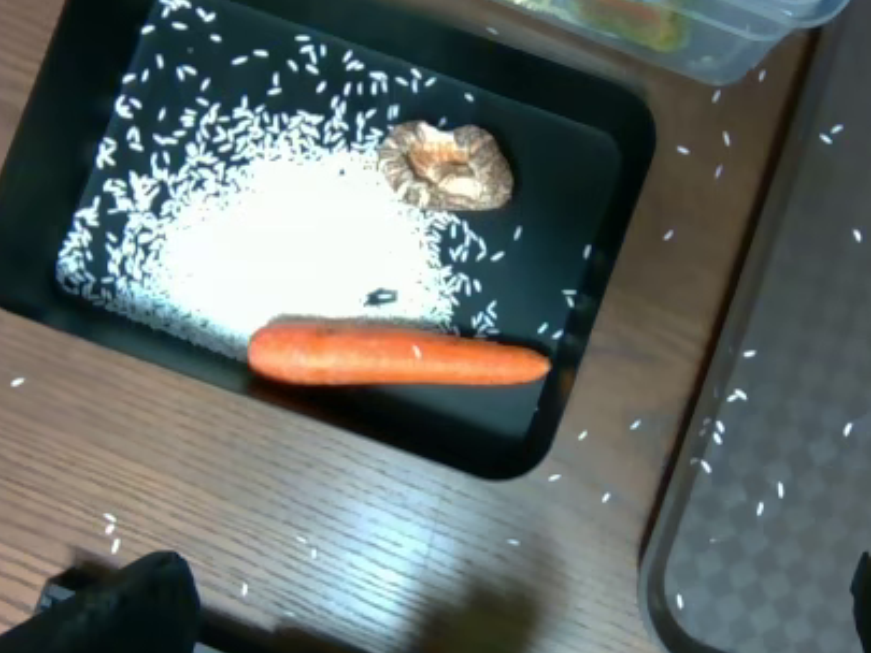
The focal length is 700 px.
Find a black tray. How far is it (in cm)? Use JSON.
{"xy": [568, 121], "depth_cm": 34.9}
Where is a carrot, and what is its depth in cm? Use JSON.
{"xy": [310, 355], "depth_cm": 31.9}
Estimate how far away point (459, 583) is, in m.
0.34
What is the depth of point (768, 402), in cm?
34.5
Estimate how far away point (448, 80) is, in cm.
34.9
